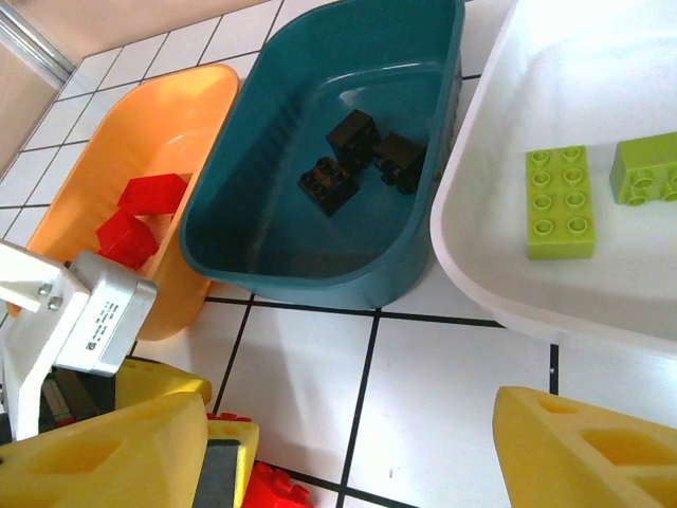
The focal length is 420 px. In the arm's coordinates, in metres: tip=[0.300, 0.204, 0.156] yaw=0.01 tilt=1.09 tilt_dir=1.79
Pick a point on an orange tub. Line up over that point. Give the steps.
Orange tub: at (161, 129)
Going straight down, the gripper lands at: (460, 476)
Offset right in the image ≈ -0.241 m
Offset up in the image ≈ 0.327 m
Image right, in the arm's axes = (cos(yaw), sin(yaw)) = (cos(0.01), sin(0.01)) = (1.000, 0.010)
Image up, in the arm's axes = (-sin(yaw), cos(yaw)) = (-0.010, 1.000)
Move = offset right × image right + offset up × image up = -0.241 × (1.000, 0.010) + 0.327 × (-0.010, 1.000) = (-0.244, 0.325) m
Goal = tip + move = (0.300, 0.204) + (-0.244, 0.325) = (0.056, 0.529) m
Distance to move = √((-0.244)² + 0.325²) = 0.406 m
Lined up before moving (within 0.02 m)? 0.406 ≥ 0.02, so no
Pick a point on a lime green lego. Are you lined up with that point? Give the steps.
Lime green lego: at (561, 217)
Going straight down, the gripper lands at: (460, 476)
Offset right in the image ≈ 0.078 m
Offset up in the image ≈ 0.117 m
Image right, in the arm's axes = (cos(yaw), sin(yaw)) = (cos(0.01), sin(0.01)) = (1.000, 0.010)
Image up, in the arm's axes = (-sin(yaw), cos(yaw)) = (-0.010, 1.000)
Move = offset right × image right + offset up × image up = 0.078 × (1.000, 0.010) + 0.117 × (-0.010, 1.000) = (0.077, 0.118) m
Goal = tip + move = (0.300, 0.204) + (0.077, 0.118) = (0.377, 0.322) m
Distance to move = √(0.077² + 0.118²) = 0.141 m
Lined up (within 0.02 m)? 0.141 ≥ 0.02, so no
